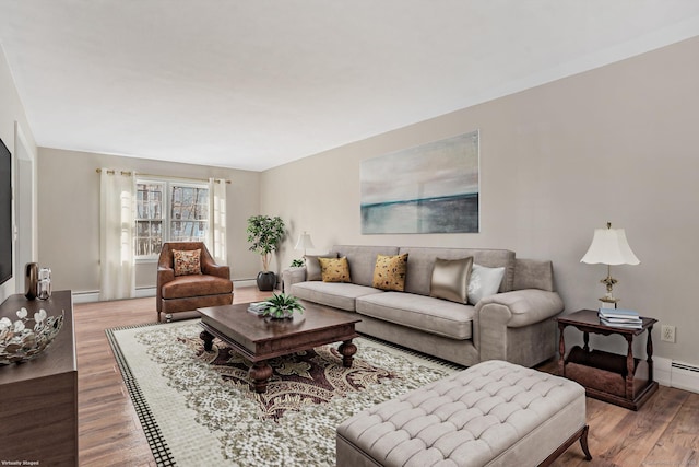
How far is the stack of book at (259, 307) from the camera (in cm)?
329.6
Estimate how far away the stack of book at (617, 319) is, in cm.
245.5
